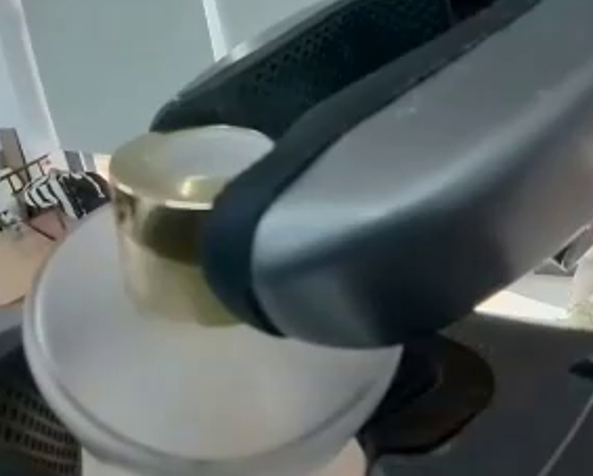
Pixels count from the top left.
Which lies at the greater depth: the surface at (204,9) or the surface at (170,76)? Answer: surface at (170,76)
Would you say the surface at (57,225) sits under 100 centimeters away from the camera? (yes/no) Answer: no
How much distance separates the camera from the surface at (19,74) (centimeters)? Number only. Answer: 147.2
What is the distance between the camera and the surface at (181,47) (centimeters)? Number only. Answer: 102.7
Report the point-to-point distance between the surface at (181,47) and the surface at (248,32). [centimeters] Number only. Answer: 31.9
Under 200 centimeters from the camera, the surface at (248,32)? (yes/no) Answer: yes
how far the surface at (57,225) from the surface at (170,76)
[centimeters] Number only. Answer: 117.4
